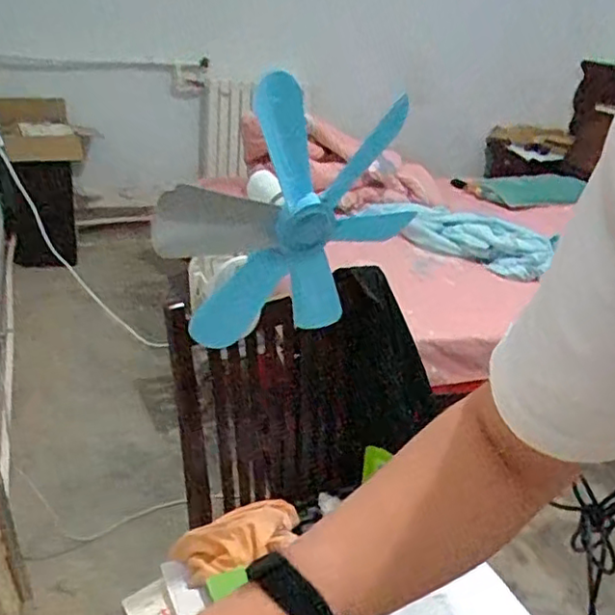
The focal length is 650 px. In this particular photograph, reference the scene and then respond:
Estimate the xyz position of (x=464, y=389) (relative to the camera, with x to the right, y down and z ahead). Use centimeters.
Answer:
(46.2, 24.3, 190.7)

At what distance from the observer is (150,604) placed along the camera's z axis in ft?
3.444

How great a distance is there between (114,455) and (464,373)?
1.118 meters

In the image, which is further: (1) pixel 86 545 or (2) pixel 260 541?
(1) pixel 86 545

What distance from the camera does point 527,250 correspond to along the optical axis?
2.297 m

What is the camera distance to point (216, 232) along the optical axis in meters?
0.798

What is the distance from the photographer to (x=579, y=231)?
0.330 metres

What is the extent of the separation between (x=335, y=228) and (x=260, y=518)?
56.4cm

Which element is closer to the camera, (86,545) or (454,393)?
(86,545)

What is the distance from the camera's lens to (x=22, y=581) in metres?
1.382

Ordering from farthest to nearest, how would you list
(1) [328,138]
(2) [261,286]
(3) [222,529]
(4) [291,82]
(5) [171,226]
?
(1) [328,138] → (3) [222,529] → (2) [261,286] → (5) [171,226] → (4) [291,82]

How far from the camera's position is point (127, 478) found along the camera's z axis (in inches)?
81.32

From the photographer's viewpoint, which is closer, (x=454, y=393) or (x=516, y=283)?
(x=454, y=393)

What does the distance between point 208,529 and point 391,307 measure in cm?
50.9

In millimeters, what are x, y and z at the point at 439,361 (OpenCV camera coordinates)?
(364, 151, 1790)

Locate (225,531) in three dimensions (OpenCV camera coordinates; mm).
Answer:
(-141, 383, 1103)

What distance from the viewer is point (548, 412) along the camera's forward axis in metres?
0.353

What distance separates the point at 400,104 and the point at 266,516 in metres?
0.740

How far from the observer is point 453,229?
2545 millimetres

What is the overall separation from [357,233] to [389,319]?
0.359m

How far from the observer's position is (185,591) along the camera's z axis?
1066mm

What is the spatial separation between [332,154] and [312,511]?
1884 millimetres

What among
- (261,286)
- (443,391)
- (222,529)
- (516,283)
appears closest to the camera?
(261,286)
